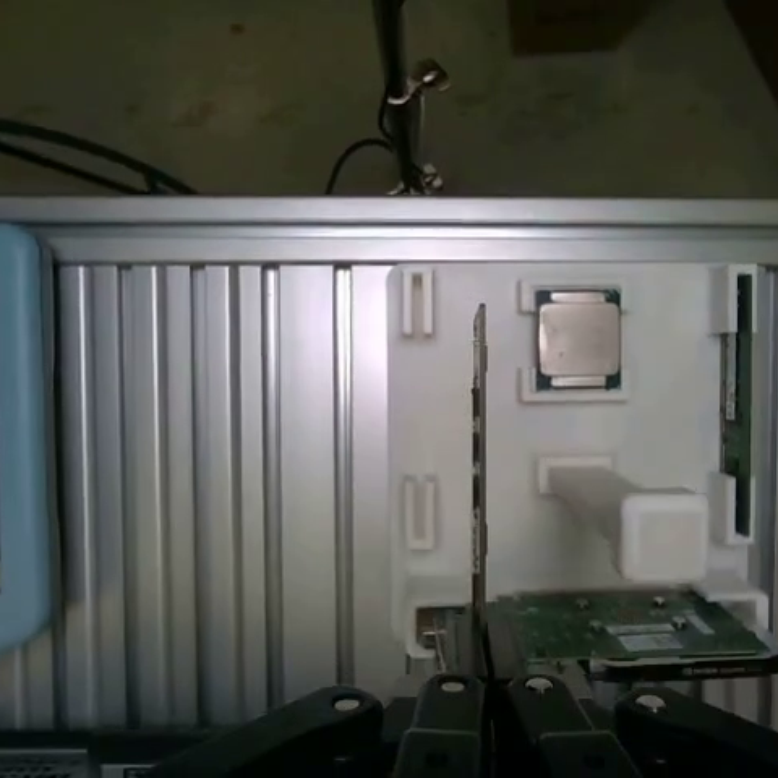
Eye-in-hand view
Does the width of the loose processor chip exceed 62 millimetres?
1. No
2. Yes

1. No

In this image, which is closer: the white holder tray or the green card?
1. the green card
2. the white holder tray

1. the green card

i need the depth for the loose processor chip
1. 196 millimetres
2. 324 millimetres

2. 324 millimetres

